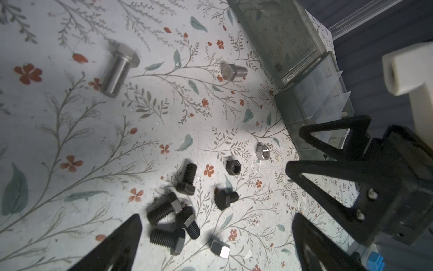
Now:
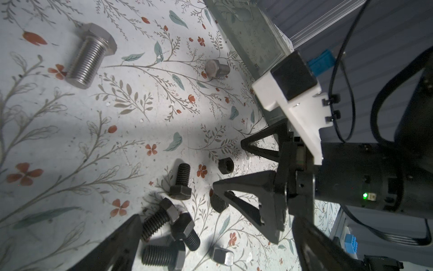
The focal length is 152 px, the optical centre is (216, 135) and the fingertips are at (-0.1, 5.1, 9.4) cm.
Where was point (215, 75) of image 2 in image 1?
[231, 78]
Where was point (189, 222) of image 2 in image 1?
[190, 215]
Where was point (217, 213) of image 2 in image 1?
[220, 210]
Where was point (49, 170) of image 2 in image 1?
[87, 161]
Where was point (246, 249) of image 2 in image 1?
[245, 246]
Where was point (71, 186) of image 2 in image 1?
[101, 175]
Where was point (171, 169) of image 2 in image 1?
[181, 167]
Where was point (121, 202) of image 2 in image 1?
[137, 191]
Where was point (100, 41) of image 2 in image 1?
[126, 58]
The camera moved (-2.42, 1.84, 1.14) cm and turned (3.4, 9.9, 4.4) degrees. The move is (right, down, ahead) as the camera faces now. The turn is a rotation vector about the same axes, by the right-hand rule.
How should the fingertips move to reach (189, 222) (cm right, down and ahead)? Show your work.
Same point in image 1: (190, 215)
Lens distortion: small
Corrected for the turn = (190, 215) rotated by (-3.4, -9.9, -4.4) degrees = (168, 234)
Shift in x = 168 - 189 = -21 px
Pixels from centre = 168 - 216 = -48 px
Depth = (focal length · move right - pixels from centre · move ahead) / shift = (152 · (-2.42) - (-48) · 1.14) / (-21) = (-367.84 - (-54.72)) / (-21) = -313.12 / (-21) = 14.9 cm
Right of the camera ≈ -2.7 cm
Down from the camera ≈ 7.9 cm
Offset = (right, down, depth) - fingertips = (-2.7, 7.9, 14.9) - (-0.1, 5.1, 9.4) = (-2.6, 2.8, 5.5) cm
Would the fingertips close on that exact spot? no
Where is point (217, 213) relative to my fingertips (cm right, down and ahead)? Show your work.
Same point in image 1: (220, 210)
Lens distortion: small
Corrected for the turn = (220, 210) rotated by (-3.4, -9.9, -4.4) degrees = (200, 223)
Shift in x = 200 - 217 = -17 px
Pixels from centre = 200 - 216 = -16 px
Depth = (focal length · move right - pixels from centre · move ahead) / shift = (152 · (-2.42) - (-16) · 1.14) / (-17) = (-367.84 - (-18.24)) / (-17) = -349.6 / (-17) = 20.6 cm
Right of the camera ≈ 0.1 cm
Down from the camera ≈ 9.8 cm
Offset = (right, down, depth) - fingertips = (0.1, 9.8, 20.6) - (-0.1, 5.1, 9.4) = (0.2, 4.7, 11.2) cm
Would the fingertips close on that exact spot? no
